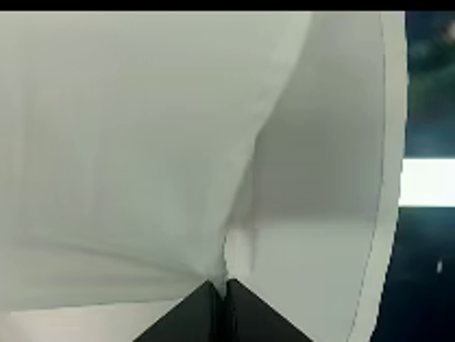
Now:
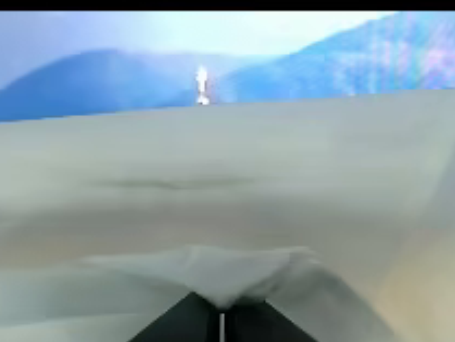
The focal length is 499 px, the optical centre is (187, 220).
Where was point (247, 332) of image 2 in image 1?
on the gripper
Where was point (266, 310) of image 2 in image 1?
on the gripper
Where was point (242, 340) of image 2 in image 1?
on the gripper
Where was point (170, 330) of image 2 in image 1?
on the gripper
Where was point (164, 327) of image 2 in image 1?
on the gripper
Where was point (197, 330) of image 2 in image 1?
on the gripper
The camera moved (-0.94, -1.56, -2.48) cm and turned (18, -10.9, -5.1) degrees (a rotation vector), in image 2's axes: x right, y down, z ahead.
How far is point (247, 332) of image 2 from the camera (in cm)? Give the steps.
Same point in image 1: it moves with the camera, so can't triangulate
Depth by eye ~ 12.2 cm
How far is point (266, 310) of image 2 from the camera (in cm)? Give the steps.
Same point in image 1: it moves with the camera, so can't triangulate
Depth by eye ~ 13.7 cm
